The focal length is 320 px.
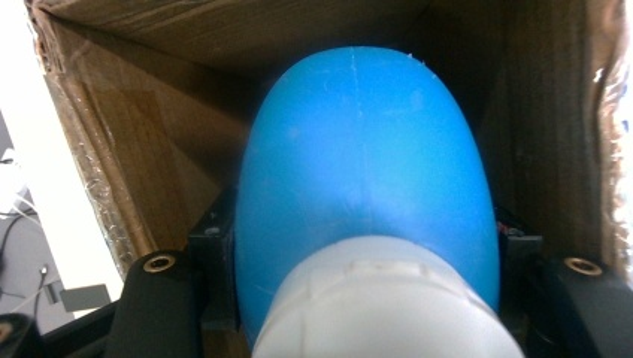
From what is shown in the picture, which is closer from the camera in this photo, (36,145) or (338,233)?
(338,233)

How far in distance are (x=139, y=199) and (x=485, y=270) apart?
85 mm

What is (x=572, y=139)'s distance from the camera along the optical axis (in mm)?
66

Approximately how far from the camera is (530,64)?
7.4 centimetres

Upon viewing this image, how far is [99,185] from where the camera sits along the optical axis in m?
0.069

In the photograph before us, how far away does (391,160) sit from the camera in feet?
0.238

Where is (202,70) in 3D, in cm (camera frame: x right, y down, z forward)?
(-4.3, -4.1, 12.2)

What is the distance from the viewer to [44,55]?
0.202ft

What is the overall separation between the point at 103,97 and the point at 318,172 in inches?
2.03

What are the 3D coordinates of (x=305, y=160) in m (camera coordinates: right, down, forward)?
(-0.002, -0.004, 0.074)

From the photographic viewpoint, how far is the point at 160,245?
7.3cm

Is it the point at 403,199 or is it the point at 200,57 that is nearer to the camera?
the point at 403,199

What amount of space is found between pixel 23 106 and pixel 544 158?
1.149ft

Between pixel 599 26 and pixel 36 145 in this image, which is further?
pixel 36 145

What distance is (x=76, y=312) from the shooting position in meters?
0.297

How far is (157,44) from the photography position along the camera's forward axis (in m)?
0.090

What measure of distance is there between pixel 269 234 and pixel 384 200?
0.090ft

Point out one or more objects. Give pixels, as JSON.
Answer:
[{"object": "white cap", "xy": [385, 309]}]
